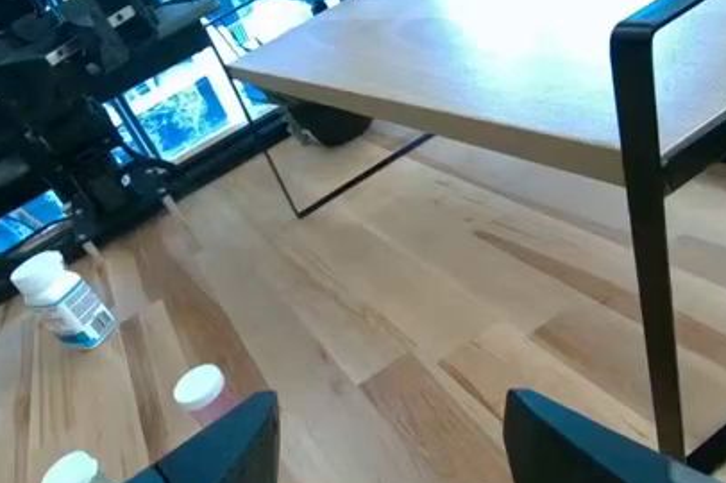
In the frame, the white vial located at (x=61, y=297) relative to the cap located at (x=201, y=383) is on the left.
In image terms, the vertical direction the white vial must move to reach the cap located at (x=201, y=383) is down.
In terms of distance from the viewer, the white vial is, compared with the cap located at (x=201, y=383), farther.
